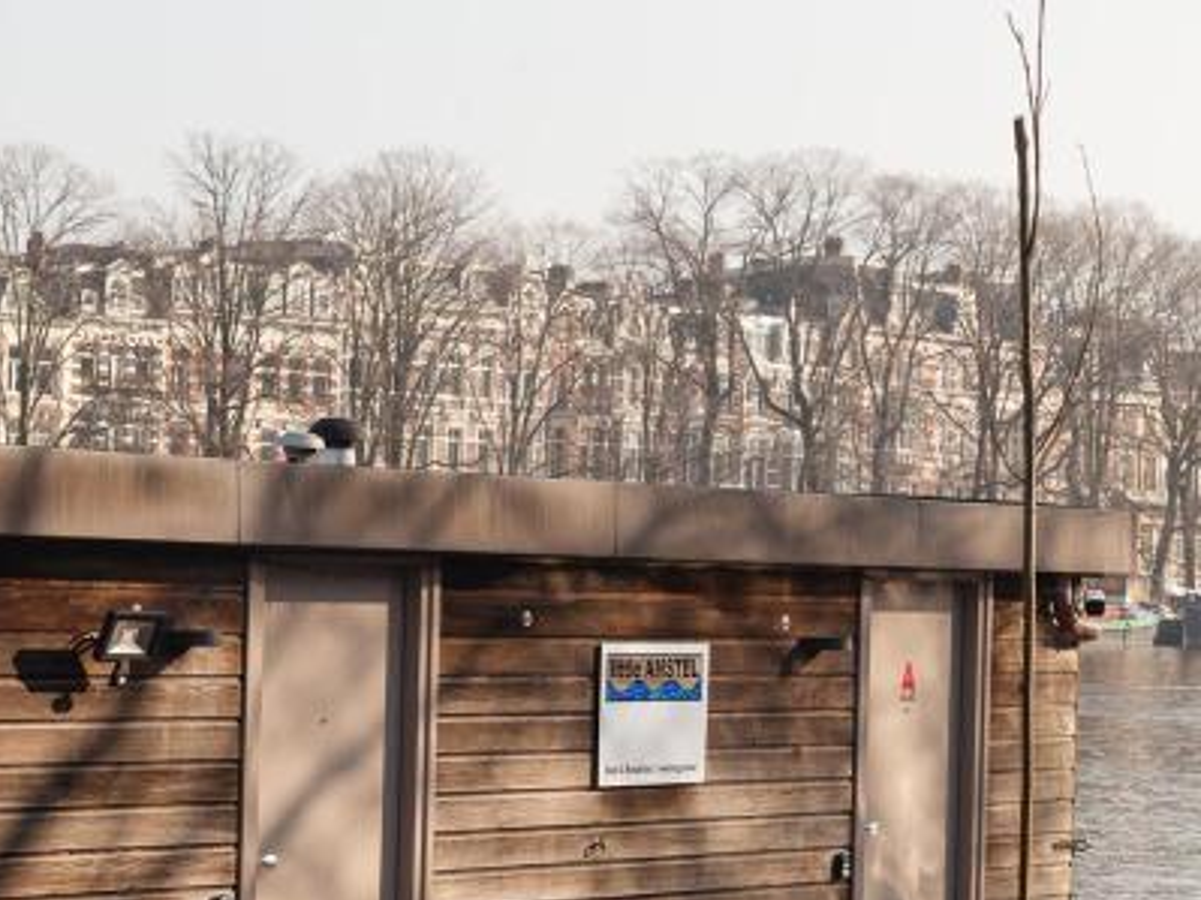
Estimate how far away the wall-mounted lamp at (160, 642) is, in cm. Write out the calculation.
Endpoints: (109, 681), (215, 632)
Real size ≈ 32.4 cm
Size in the image = sqrt((215 - 109)^2 + (681 - 632)^2) = 117 px
Focal length ≈ 3360 px
Depth = focal length * real size / size in the image = 3360 * 32.4 / 117 = 930.5 cm
